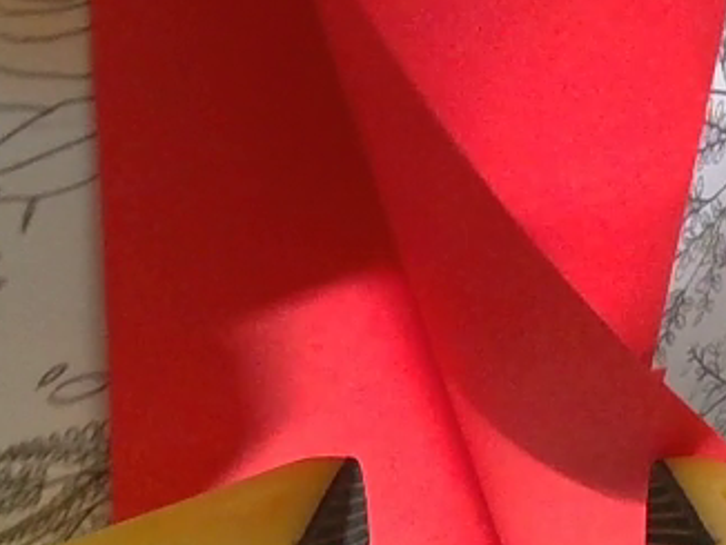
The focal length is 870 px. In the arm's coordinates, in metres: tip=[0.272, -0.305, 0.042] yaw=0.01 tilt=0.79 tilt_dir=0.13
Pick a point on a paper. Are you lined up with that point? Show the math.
Paper: at (442, 45)
Going straight down, the gripper lands at: (364, 399)
Error right in the picture ≈ 0.015 m
Error up in the picture ≈ 0.044 m
Picture right, in the arm's axes = (cos(yaw), sin(yaw)) = (cos(0.01), sin(0.01)) = (1.000, 0.010)
Picture up, in the arm's axes = (-sin(yaw), cos(yaw)) = (-0.010, 1.000)
Move = error right × picture right + error up × picture up = 0.015 × (1.000, 0.010) + 0.044 × (-0.010, 1.000) = (0.015, 0.044) m
New position = tip + move = (0.272, -0.305) + (0.015, 0.044) = (0.287, -0.261) m
Distance to move = √(0.015² + 0.044²) = 0.046 m
Lined up (within 0.02 m)? 0.046 ≥ 0.02, so no
